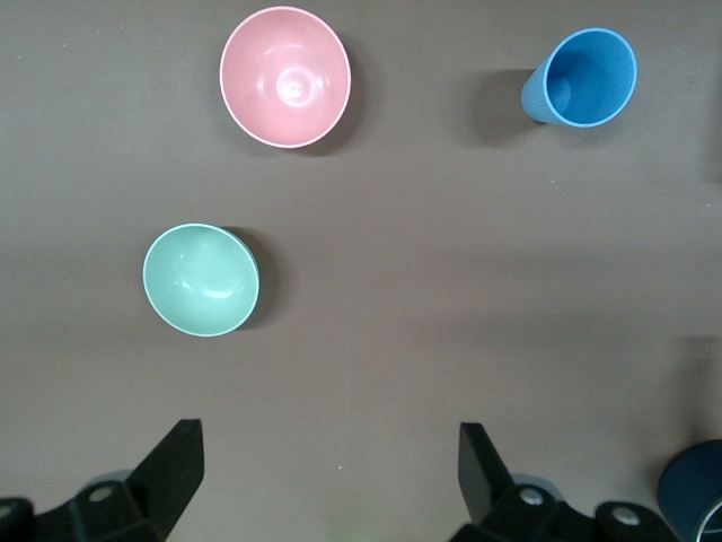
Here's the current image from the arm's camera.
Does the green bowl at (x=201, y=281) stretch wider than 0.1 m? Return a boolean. true
